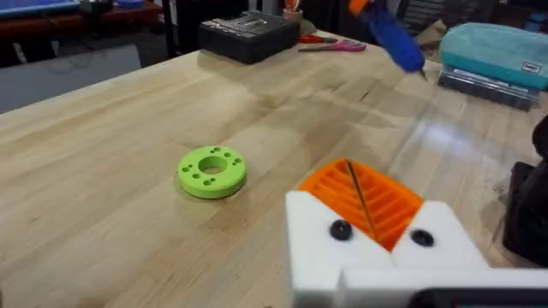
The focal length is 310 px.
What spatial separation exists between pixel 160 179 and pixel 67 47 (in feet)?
4.17

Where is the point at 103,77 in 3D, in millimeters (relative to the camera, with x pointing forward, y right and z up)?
(1441, -778, 369)

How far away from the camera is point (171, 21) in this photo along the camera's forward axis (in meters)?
2.63

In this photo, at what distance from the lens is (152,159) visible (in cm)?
44.0

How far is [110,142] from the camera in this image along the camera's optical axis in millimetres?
463

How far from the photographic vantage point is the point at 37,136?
1.511 ft

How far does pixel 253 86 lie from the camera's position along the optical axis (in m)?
0.64

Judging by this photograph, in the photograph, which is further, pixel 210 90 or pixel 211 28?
pixel 211 28

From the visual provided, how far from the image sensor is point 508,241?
36.5cm

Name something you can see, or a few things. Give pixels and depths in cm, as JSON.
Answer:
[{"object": "disc", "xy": [211, 172], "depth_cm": 42.3}]

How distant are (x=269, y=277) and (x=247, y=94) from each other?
39.2cm

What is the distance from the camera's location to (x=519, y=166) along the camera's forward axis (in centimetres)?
46.2

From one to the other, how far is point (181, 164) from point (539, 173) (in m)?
0.43

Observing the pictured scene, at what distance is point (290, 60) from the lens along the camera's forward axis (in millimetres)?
776

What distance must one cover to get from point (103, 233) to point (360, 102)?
502mm

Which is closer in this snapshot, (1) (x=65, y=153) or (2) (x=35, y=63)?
(1) (x=65, y=153)

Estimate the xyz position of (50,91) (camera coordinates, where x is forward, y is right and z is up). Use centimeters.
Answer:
(131.5, -93.5, 27.9)

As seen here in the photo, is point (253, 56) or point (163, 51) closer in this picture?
point (253, 56)
